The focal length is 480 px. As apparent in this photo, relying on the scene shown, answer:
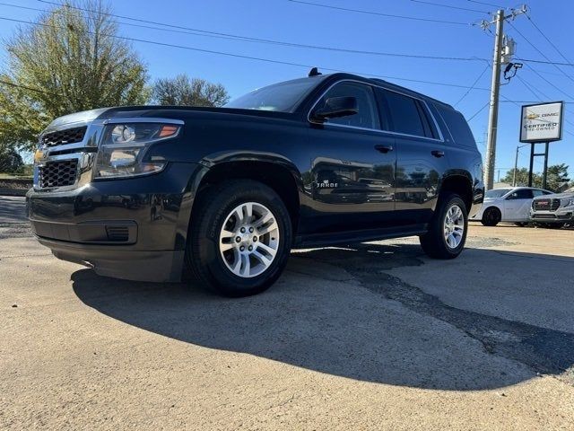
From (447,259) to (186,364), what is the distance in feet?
15.2

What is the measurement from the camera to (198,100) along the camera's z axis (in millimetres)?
39812

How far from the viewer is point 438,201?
6.20 m

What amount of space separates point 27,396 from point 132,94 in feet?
95.1

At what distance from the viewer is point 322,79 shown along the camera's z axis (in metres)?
4.68

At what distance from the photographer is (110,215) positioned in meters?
3.26

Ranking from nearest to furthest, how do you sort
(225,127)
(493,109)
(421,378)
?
(421,378) < (225,127) < (493,109)

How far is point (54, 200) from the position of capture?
3494mm

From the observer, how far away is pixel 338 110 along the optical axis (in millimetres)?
4176

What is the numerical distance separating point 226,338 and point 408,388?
44.7 inches

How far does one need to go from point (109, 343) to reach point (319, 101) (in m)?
2.79

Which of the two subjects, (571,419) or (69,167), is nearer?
(571,419)

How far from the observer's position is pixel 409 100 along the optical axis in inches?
233

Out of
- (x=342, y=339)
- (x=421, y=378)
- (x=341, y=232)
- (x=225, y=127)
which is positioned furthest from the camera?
(x=341, y=232)

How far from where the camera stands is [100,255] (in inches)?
132

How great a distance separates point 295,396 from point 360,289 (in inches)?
84.0

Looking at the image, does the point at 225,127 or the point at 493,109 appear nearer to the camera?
the point at 225,127

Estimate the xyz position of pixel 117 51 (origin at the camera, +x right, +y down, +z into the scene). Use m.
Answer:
(-9.81, -9.50, 28.09)

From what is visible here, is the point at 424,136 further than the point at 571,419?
Yes

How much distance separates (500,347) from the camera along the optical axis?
3010 millimetres

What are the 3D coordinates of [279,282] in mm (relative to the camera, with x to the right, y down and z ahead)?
(-70, 612, 4430)

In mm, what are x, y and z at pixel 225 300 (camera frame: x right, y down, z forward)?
(-472, 651, 3719)

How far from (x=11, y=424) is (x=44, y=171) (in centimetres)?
235
